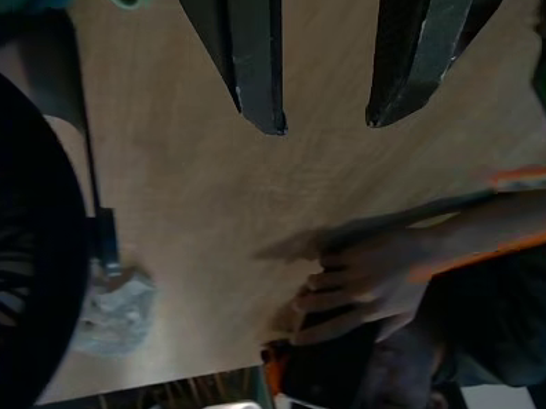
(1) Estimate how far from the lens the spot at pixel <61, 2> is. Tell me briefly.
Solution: Along the camera's viewing axis, the spot at pixel <61, 2> is 18.8 centimetres out.
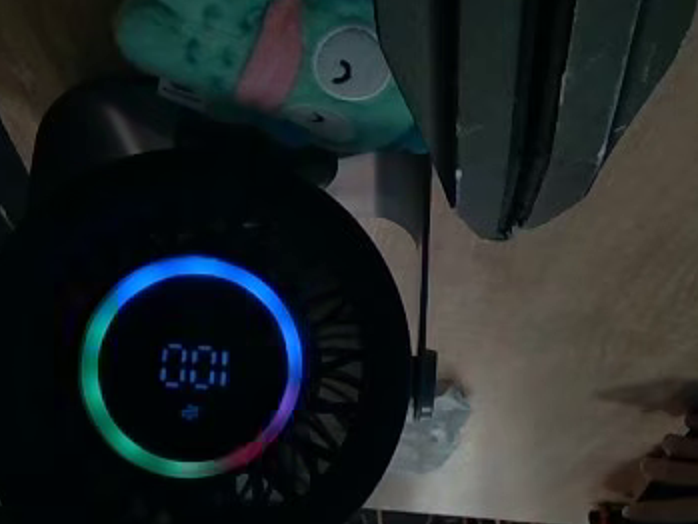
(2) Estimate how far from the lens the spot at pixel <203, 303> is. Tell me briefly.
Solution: Along the camera's viewing axis, the spot at pixel <203, 303> is 27.2 centimetres out.
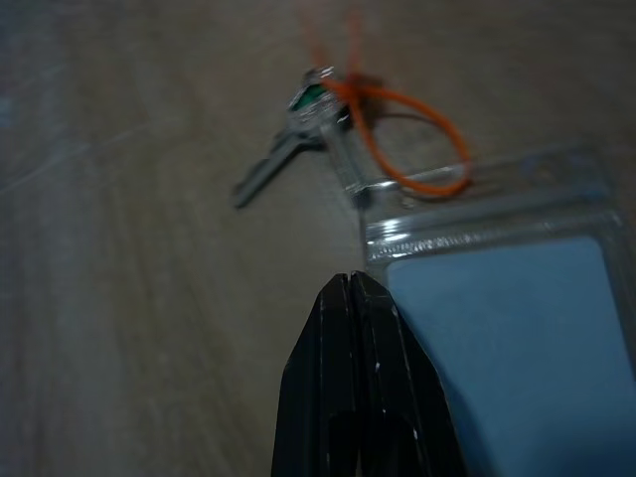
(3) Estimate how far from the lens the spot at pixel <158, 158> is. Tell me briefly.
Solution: Along the camera's viewing axis, the spot at pixel <158, 158> is 17.3 centimetres out.
